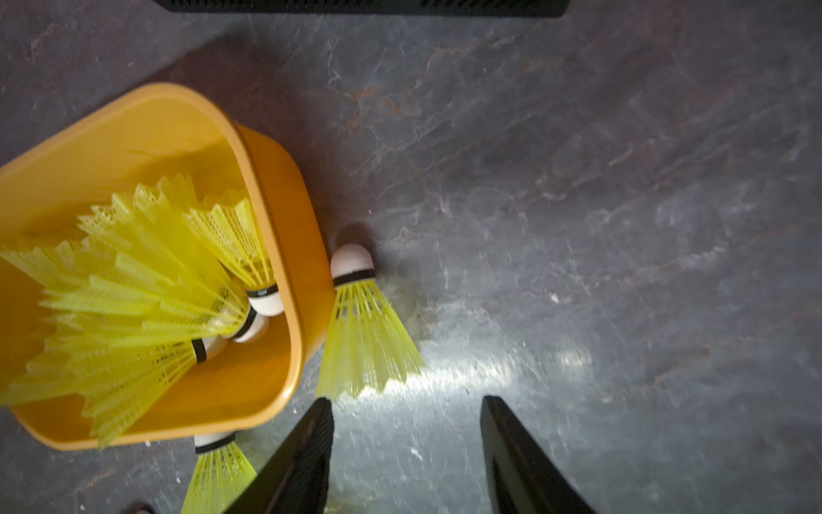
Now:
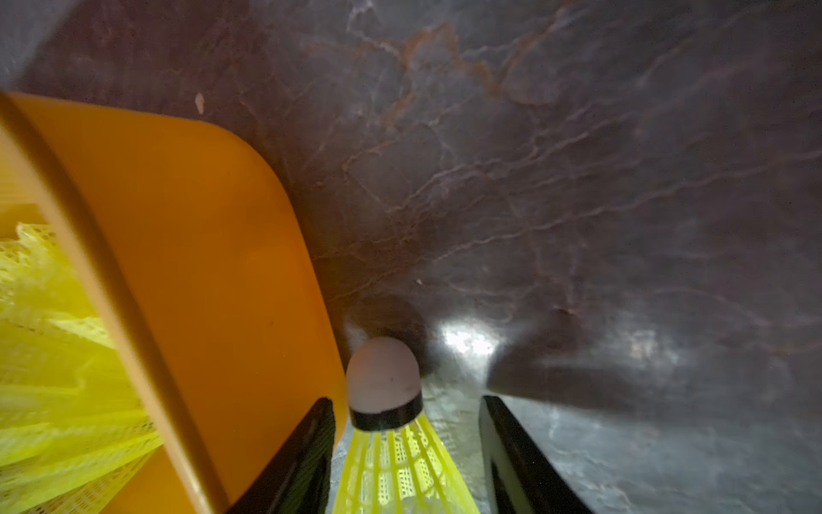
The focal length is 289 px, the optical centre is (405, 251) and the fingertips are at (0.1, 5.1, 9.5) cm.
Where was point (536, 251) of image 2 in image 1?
[423, 183]
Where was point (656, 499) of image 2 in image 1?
[498, 307]
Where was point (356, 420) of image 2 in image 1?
[336, 281]
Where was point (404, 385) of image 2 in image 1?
[364, 258]
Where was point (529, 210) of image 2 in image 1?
[417, 162]
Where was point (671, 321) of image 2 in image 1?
[482, 205]
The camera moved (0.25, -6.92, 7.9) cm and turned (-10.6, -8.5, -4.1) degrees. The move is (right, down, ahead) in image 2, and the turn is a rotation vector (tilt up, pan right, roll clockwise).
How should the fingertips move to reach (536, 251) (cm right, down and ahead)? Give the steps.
Same point in image 1: (423, 183)
Lens distortion: small, but non-square pixels can throw off triangulation
Depth ~ 8.4 cm
Right of the camera = (x - centre x) * depth / focal length = (536 - 405) * 8.4 / 289 = 3.8 cm
Down from the camera = (y - centre y) * depth / focal length = (251 - 251) * 8.4 / 289 = 0.0 cm
From the fingertips = (right, down, depth) - fingertips = (3.8, 0.0, 8.4) - (0.1, 5.1, 9.5) = (3.7, -5.1, -1.1) cm
Between the fingers? no
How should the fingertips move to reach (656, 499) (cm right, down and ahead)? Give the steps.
Same point in image 1: (498, 307)
Lens distortion: small
Corrected for the turn = (498, 307) rotated by (10.6, 8.5, 4.1) degrees = (543, 263)
Parallax in y = 263 - 499 = -236 px
Pixels from centre = 263 - 251 = 12 px
Depth = (focal length * move down - pixels from centre * move ahead) / parallax = (289 * (-6.92) - 12 * 7.9) / (-236) = (-1999.88 - 94.8) / (-236) = -2094.68 / (-236) = 8.9 cm
Right of the camera ~ 7.7 cm
Down from the camera ~ 7.1 cm
From the fingertips = (right, down, depth) - fingertips = (7.7, 7.1, 8.9) - (0.1, 5.1, 9.5) = (7.6, 2.0, -0.6) cm
Between the fingers? no
